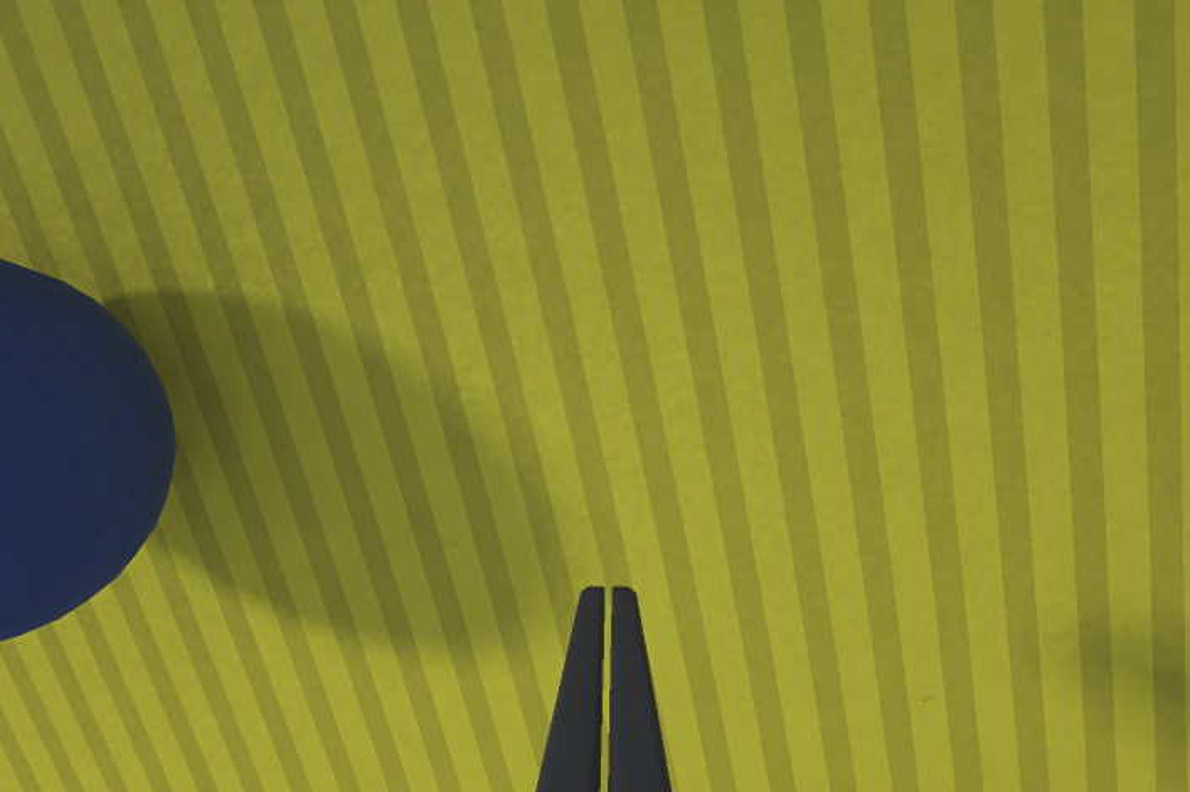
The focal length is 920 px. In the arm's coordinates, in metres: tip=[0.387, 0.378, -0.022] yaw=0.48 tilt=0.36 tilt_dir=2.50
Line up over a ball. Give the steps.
Ball: pixel (21, 449)
Spot straight below the gripper: (660, 448)
Gap right in the picture ≈ -0.089 m
Gap up in the picture ≈ 0.011 m
Picture right, in the arm's axes = (cos(yaw), sin(yaw)) = (cos(0.48), sin(0.48)) = (0.887, 0.462)
Picture up, in the arm's axes = (-sin(yaw), cos(yaw)) = (-0.462, 0.887)
Move = gap right * picture right + gap up * picture up = -0.089 * (0.887, 0.462) + 0.011 * (-0.462, 0.887) = (-0.084, -0.031) m
Target = tip + move = (0.387, 0.378) + (-0.084, -0.031) = (0.303, 0.347) m
Distance to move = sqrt((-0.084)^2 + (-0.031)^2) = 0.090 m
Already lined up (within 0.02 m)? 0.090 >= 0.02, so no
